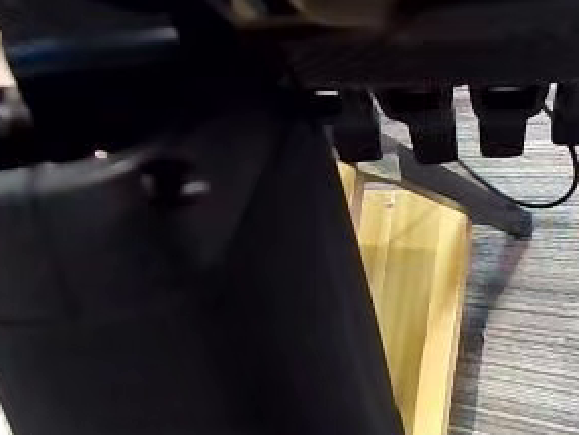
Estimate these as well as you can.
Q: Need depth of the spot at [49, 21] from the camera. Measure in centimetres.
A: I'd say 5.6 cm.
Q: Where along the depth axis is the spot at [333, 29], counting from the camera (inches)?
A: I'd say 2.1 in.
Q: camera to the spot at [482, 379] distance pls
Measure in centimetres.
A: Roughly 61.8 cm from the viewpoint.
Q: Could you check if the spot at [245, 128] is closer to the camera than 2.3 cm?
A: No
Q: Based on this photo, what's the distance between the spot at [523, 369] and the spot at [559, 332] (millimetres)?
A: Just about 55 mm.
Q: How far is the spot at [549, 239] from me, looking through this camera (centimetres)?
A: Roughly 59.4 cm from the viewpoint.
